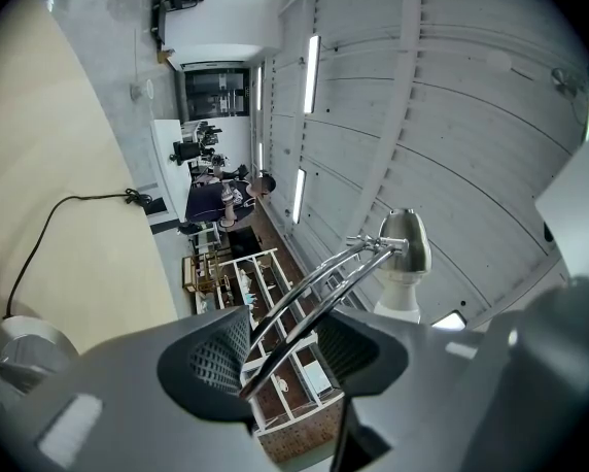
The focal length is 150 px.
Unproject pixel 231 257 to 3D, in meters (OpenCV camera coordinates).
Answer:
(-1.628, 0.553, 3.794)

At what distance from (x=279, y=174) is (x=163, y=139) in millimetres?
4359

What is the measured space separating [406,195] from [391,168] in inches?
14.74

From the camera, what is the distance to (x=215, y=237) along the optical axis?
4162 millimetres

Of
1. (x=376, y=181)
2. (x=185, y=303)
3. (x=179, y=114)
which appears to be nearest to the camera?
(x=376, y=181)

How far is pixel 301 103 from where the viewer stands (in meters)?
2.680

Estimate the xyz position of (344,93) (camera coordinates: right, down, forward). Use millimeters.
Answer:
(794, -2149, 1804)

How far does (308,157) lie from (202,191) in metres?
2.594

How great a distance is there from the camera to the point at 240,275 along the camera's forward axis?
3.257 meters

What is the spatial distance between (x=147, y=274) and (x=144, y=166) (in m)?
2.305

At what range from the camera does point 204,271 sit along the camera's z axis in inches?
117.67

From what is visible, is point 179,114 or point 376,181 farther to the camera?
point 179,114

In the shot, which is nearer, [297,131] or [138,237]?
[138,237]

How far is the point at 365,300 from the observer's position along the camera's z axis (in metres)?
2.680

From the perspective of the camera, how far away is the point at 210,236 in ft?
13.911

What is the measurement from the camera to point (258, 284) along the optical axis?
3.495 m

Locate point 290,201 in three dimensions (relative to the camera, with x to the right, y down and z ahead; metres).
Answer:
(-0.099, -0.990, 4.372)

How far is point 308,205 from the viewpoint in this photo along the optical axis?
148.07 inches

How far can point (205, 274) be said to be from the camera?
292.6 centimetres

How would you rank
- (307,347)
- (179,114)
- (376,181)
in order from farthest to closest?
(179,114), (307,347), (376,181)

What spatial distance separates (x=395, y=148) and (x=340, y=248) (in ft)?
5.771

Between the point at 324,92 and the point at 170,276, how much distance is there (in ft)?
13.088
